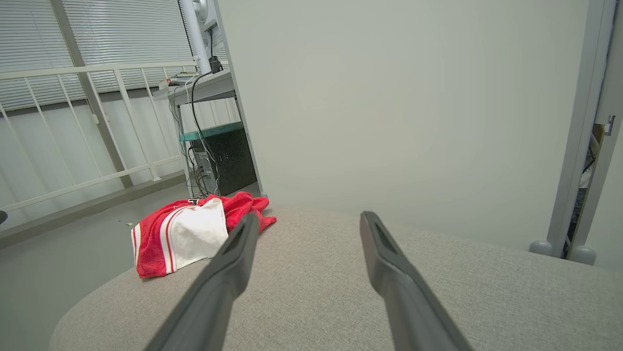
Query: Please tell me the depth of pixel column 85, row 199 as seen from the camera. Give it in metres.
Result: 1.961 metres
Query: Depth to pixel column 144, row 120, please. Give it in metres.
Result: 2.193 metres
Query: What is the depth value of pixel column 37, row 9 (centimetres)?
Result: 163.3 centimetres
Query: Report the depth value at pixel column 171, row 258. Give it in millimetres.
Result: 405 millimetres
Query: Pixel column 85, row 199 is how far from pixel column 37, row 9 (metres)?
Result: 1.368 metres
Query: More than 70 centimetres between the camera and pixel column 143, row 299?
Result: no
